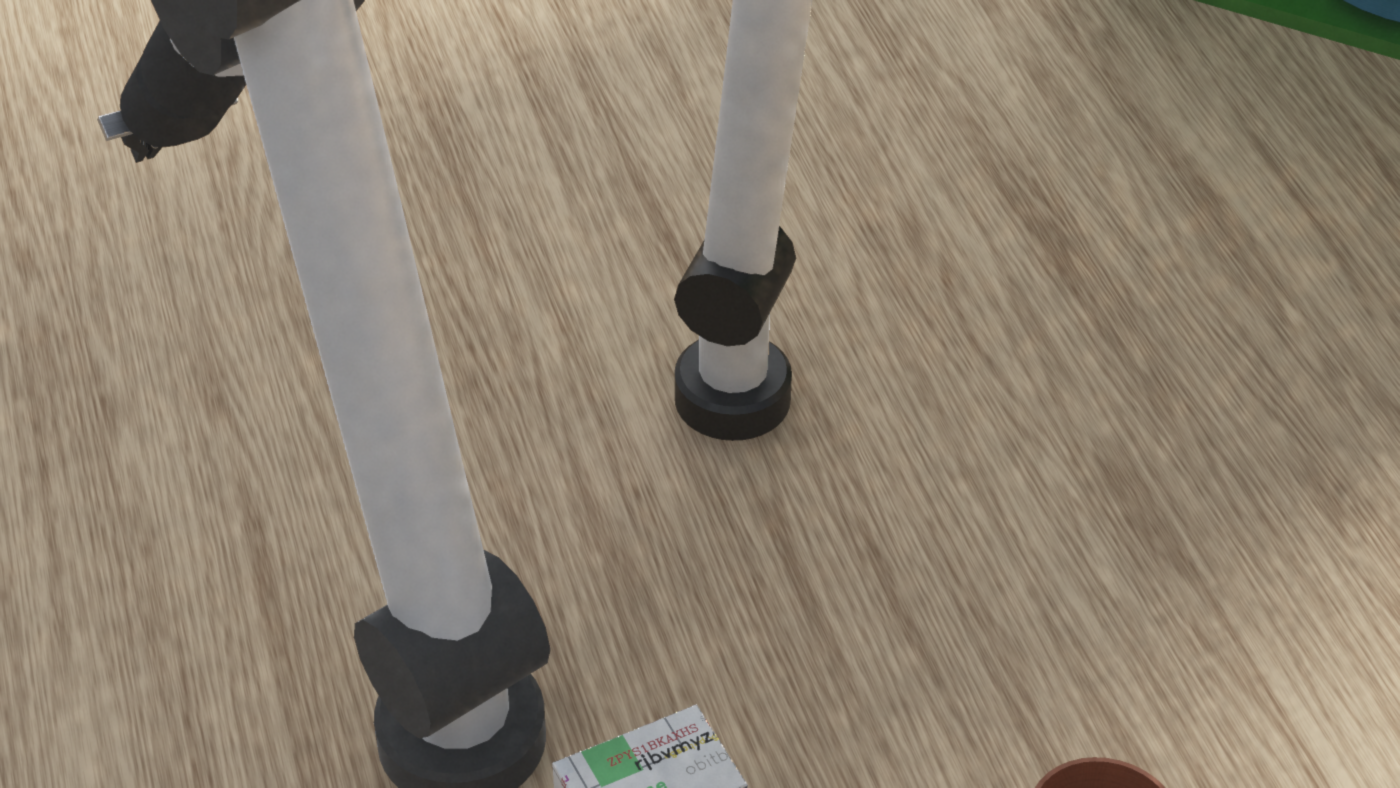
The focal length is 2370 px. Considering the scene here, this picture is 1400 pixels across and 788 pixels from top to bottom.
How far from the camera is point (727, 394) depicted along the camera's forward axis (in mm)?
1693

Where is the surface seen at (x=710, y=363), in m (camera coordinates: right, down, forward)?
(0.007, -0.022, 1.683)

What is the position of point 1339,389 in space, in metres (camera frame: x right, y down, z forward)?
(0.473, -0.003, 1.751)

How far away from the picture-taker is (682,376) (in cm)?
170.6

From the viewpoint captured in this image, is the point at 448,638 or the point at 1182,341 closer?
the point at 448,638

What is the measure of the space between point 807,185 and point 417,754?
0.646 metres

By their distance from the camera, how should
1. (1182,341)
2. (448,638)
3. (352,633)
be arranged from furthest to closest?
1. (1182,341)
2. (352,633)
3. (448,638)

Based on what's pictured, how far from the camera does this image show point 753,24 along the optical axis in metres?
1.460

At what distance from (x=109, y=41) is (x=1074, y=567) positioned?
3.170 feet

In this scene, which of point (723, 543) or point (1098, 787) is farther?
point (723, 543)

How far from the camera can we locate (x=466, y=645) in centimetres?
140.9

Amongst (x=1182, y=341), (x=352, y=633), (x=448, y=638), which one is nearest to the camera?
(x=448, y=638)

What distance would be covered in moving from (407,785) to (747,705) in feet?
0.743

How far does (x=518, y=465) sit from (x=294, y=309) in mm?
241

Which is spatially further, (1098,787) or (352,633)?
(352,633)

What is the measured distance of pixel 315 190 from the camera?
48.29 inches

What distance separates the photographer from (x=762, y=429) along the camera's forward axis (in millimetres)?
1703

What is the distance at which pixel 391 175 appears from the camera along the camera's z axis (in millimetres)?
1256

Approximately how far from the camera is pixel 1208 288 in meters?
1.828

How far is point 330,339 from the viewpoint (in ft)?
4.221

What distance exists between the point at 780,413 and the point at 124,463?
18.51 inches

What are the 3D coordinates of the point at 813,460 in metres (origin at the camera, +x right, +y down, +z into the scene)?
(0.081, 0.048, 1.696)

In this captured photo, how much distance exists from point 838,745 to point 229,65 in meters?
0.590
